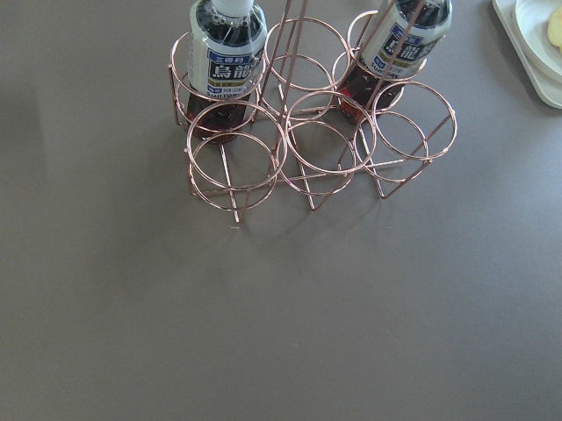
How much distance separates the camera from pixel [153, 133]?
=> Around 46.5 centimeters
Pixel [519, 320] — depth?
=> Around 46.7 centimeters
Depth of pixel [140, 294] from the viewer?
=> Around 40.8 centimeters
